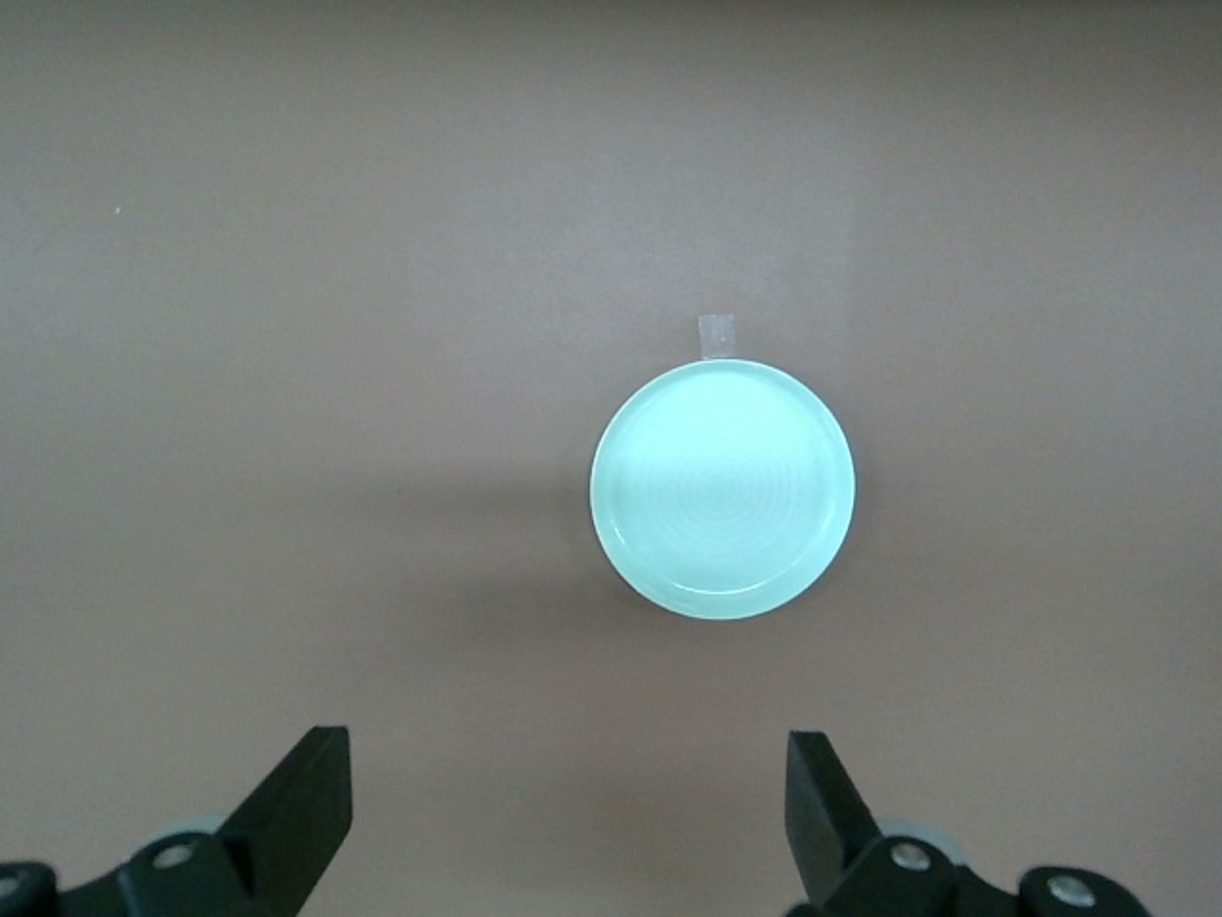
Does the green plate at 722,486 surpass 0.3 m in width? Return a boolean.

False

So how far away from us is the green plate at 722,486 in this picture?

Maybe 0.527 m.

